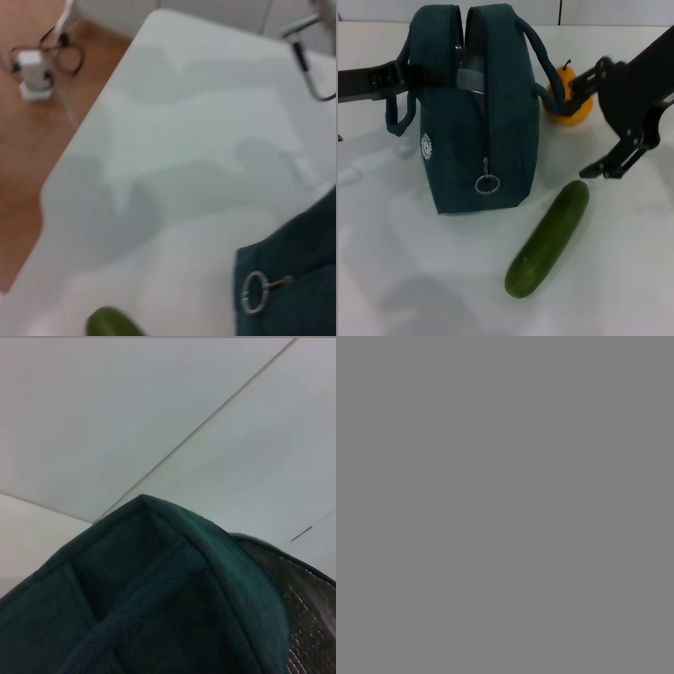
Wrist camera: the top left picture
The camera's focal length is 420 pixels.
How much is the distance from point (157, 283) to the cabled plug @ (33, 69)?
1) 132.2 cm 2) 62.4 cm 3) 280.0 cm 4) 593.2 cm

1

From the camera, how far is the cabled plug @ (33, 69)?
1) 232.4 cm 2) 153.9 cm

2

which of point (123, 44) and point (261, 103) does the camera see from farther away
1) point (261, 103) 2) point (123, 44)

2

What's the depth to point (158, 47)?
1) 29.2 cm 2) 59.6 cm

2

Using depth, how far is point (158, 47) from point (334, 136)?
1) 13.8 cm 2) 26.6 cm

2

